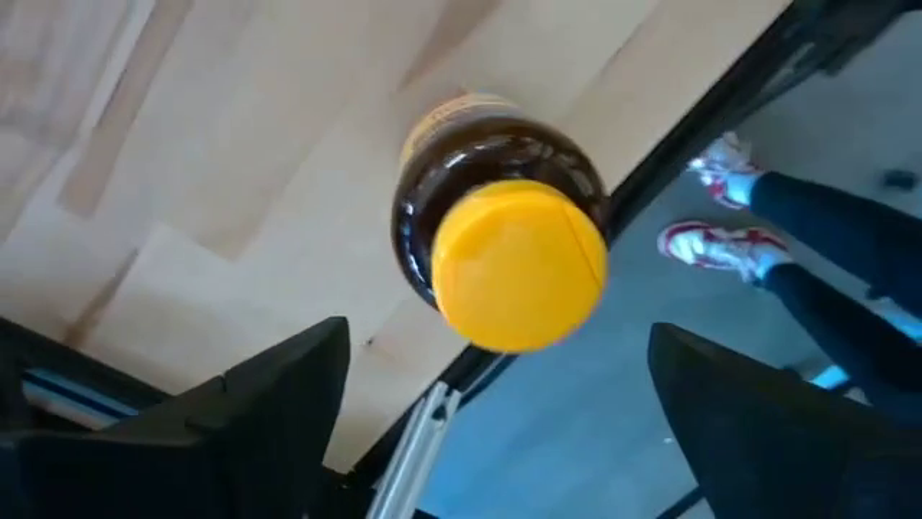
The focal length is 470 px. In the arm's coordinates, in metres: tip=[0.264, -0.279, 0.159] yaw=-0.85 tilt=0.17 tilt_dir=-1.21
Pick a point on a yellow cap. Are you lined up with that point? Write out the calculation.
Yellow cap: at (520, 267)
Spot straight below the gripper: (491, 310)
Gap right in the picture ≈ 0.008 m
Gap up in the picture ≈ 0.012 m
Picture right, in the arm's axes = (cos(yaw), sin(yaw)) = (cos(-0.85), sin(-0.85)) = (0.660, -0.751)
Picture up, in the arm's axes = (-sin(yaw), cos(yaw)) = (0.751, 0.660)
Move = gap right × picture right + gap up × picture up = 0.008 × (0.660, -0.751) + 0.012 × (0.751, 0.660) = (0.014, 0.002) m
New position = tip + move = (0.264, -0.279) + (0.014, 0.002) = (0.278, -0.277) m
Length of the move = √(0.014² + 0.002²) = 0.014 m
Lined up (within 0.02 m)? 0.014 < 0.02, so yes
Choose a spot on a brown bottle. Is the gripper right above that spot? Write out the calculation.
Brown bottle: at (431, 215)
Spot straight below the gripper: (491, 310)
Gap right in the picture ≈ -0.013 m
Gap up in the picture ≈ 0.018 m
Picture right, in the arm's axes = (cos(yaw), sin(yaw)) = (cos(-0.85), sin(-0.85)) = (0.660, -0.751)
Picture up, in the arm's axes = (-sin(yaw), cos(yaw)) = (0.751, 0.660)
Move = gap right × picture right + gap up × picture up = -0.013 × (0.660, -0.751) + 0.018 × (0.751, 0.660) = (0.005, 0.022) m
New position = tip + move = (0.264, -0.279) + (0.005, 0.022) = (0.269, -0.257) m
Length of the move = √(0.005² + 0.022²) = 0.023 m
Lined up (within 0.02 m)? 0.023 ≥ 0.02, so no
